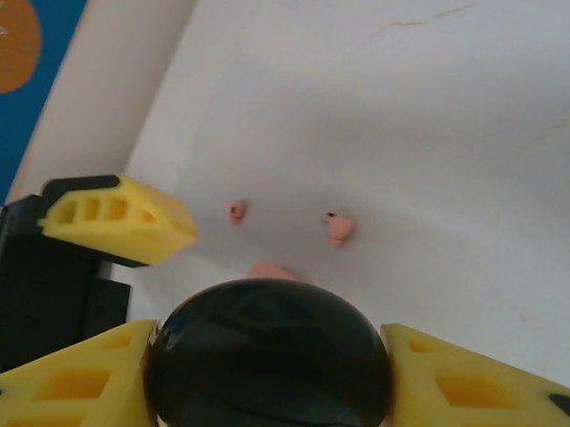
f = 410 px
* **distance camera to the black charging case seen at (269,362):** 2.9 inches
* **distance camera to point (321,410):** 3.0 inches
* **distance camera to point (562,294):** 7.5 inches
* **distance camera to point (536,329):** 7.6 inches
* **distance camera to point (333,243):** 11.4 inches
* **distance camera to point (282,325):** 2.9 inches
